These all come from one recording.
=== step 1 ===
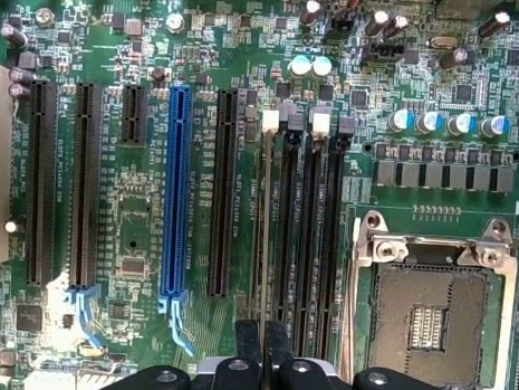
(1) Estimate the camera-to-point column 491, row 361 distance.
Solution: 20.4 cm
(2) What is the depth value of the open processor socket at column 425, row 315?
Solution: 20.1 cm
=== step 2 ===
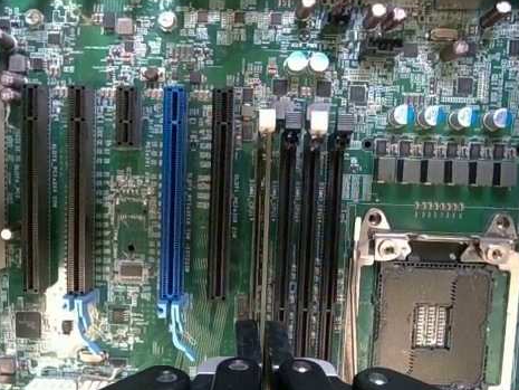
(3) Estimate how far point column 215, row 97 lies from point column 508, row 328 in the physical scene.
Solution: 16.3 cm
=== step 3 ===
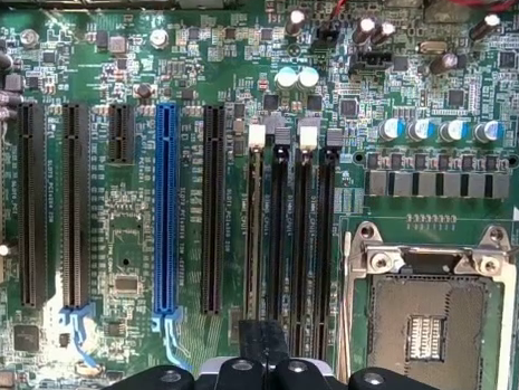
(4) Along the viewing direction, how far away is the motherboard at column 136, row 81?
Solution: 18.9 cm
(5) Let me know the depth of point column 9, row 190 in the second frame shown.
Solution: 18.4 cm
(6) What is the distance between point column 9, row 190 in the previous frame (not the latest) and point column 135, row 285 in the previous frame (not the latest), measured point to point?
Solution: 6.9 cm
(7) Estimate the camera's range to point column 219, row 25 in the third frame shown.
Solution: 19.0 cm
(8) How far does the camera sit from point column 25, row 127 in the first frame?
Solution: 18.8 cm
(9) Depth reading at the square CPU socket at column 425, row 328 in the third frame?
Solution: 19.7 cm
